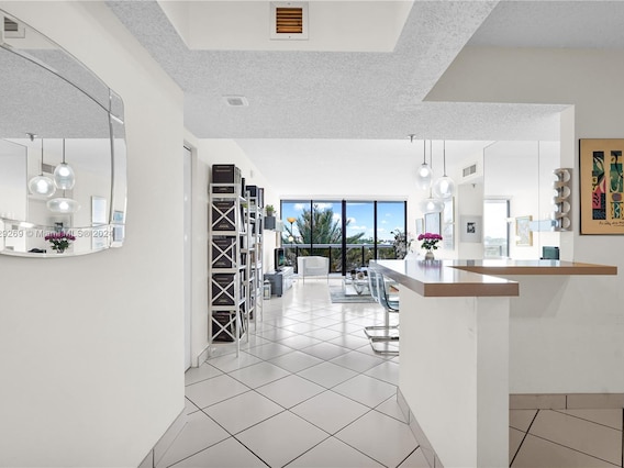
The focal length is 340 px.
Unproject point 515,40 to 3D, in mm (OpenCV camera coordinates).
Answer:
(1449, -1376, 2379)

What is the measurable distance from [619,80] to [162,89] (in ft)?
10.7

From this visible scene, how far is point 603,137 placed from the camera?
2.52m

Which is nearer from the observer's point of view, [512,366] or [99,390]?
[99,390]

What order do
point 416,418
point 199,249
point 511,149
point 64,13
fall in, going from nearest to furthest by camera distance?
1. point 64,13
2. point 416,418
3. point 199,249
4. point 511,149

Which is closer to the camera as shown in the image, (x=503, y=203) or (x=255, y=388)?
(x=255, y=388)

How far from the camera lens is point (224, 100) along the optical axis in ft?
8.23

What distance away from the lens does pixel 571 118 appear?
99.6 inches

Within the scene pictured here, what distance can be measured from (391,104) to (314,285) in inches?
284

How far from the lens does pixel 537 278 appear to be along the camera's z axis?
2527 millimetres

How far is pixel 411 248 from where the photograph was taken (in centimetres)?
993

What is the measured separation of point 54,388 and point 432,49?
2225 mm

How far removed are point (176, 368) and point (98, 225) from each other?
4.08ft

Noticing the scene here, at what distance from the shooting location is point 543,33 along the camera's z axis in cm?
228

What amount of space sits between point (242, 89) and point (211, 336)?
2.62 metres

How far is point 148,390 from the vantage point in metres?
1.87

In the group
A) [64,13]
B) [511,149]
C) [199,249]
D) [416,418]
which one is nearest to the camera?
[64,13]

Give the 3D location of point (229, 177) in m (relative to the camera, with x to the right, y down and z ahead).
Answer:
(-0.92, -0.63, 3.87)

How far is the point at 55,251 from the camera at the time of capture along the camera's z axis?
1.19 m

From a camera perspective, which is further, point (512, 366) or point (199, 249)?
point (199, 249)

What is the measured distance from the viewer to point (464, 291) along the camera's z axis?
1319 mm

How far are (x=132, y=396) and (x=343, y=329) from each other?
3381 millimetres

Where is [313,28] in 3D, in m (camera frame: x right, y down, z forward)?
(0.01, -1.11, 1.84)
